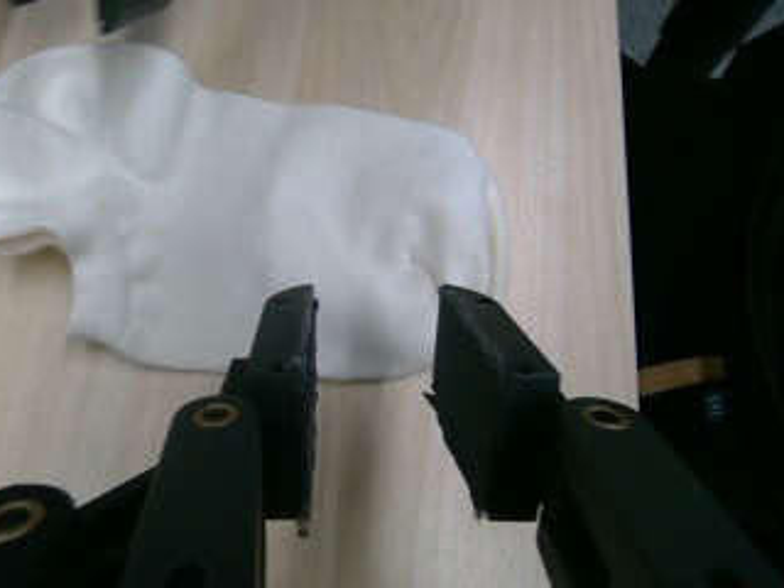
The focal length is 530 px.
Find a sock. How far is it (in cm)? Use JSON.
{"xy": [278, 258], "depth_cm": 15.3}
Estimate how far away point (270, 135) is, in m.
0.163
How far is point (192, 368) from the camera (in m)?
0.144
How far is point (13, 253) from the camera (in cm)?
14.1
